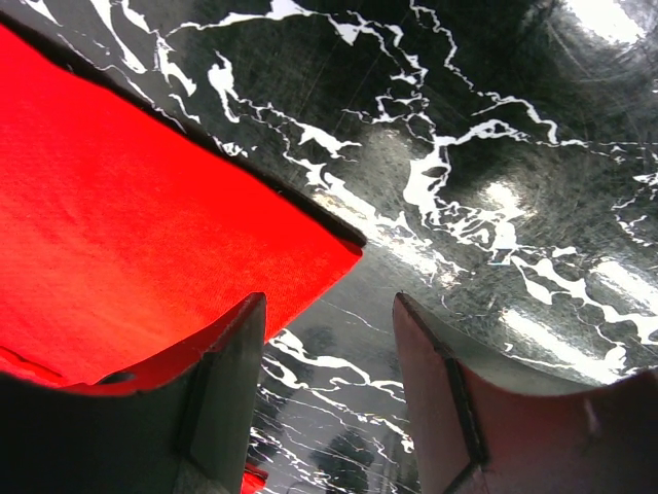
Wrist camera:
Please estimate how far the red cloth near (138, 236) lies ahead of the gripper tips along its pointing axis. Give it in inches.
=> 2.3 in.
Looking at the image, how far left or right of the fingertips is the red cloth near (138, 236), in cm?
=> Left by 9.9 cm.
